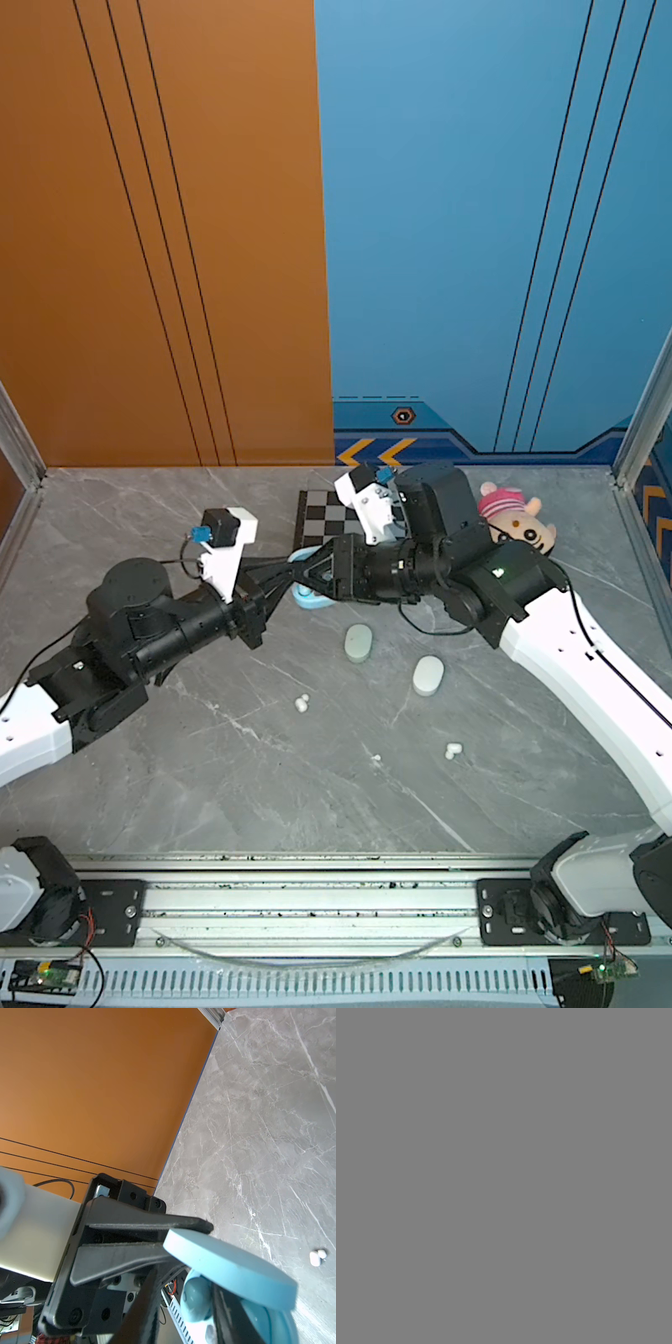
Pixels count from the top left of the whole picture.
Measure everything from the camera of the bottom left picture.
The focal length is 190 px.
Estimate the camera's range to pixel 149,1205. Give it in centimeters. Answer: Approximately 17.6 cm.
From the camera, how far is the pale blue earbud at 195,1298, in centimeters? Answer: Approximately 9.1 cm.
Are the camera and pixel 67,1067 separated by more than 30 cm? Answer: Yes.
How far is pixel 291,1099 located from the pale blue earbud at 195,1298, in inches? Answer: Approximately 16.9 in.
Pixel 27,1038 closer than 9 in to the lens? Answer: No.
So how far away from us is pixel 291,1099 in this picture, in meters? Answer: Approximately 0.372 m.
